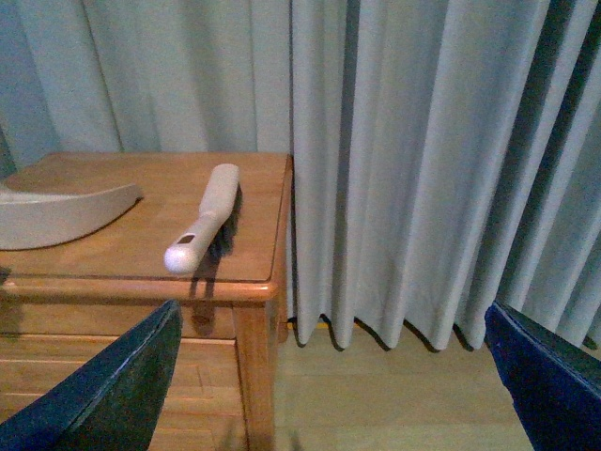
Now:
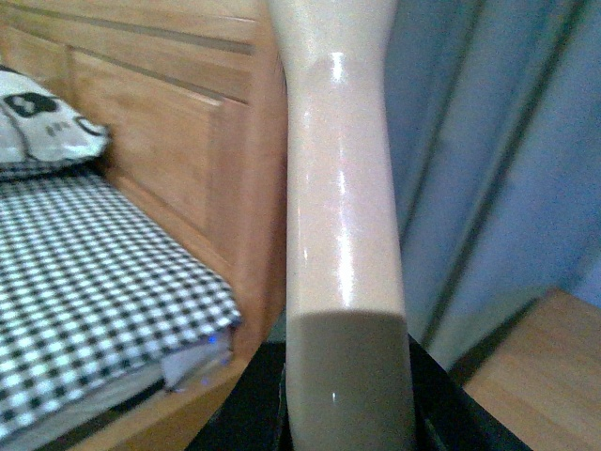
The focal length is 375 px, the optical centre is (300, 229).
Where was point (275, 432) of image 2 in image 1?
on the gripper
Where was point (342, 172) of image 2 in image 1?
out of view
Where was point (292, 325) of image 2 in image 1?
moved
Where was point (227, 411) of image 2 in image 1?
on the gripper
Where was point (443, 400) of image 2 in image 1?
on the gripper
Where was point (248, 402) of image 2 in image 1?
on the gripper
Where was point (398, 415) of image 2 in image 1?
on the gripper
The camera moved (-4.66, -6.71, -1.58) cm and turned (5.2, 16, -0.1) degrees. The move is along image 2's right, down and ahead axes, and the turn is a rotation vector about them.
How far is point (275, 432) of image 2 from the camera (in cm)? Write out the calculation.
In image 1: it moves with the camera, so can't triangulate
Depth: about 6.0 cm
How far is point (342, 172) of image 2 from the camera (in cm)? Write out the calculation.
In image 1: out of view, so can't triangulate
Depth: about 7.8 cm
